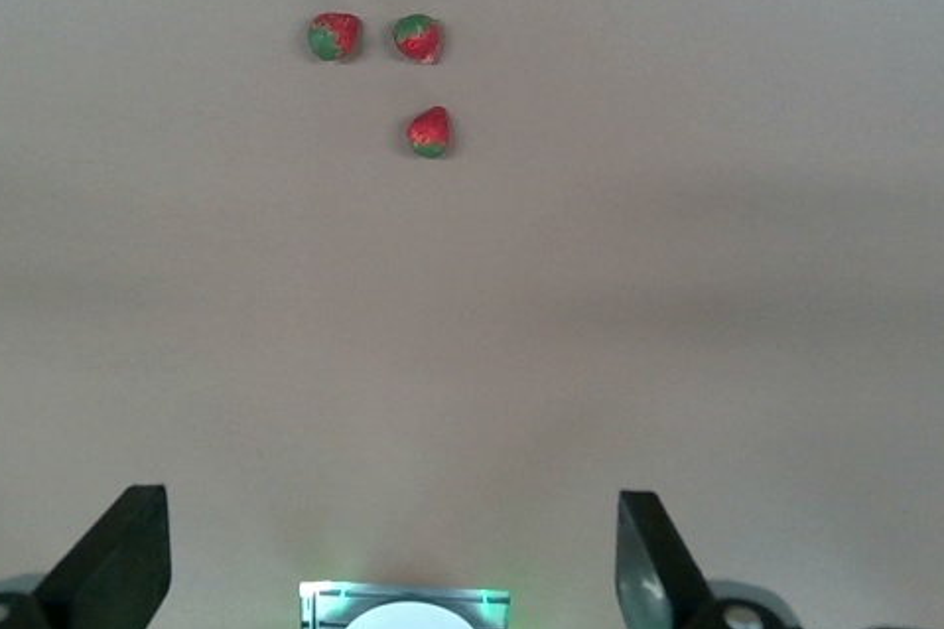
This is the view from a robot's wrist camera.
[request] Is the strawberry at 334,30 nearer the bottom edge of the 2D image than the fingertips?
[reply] No.
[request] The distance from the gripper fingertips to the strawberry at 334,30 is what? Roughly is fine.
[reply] 17 inches.
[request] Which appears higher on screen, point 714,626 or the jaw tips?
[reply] The jaw tips.
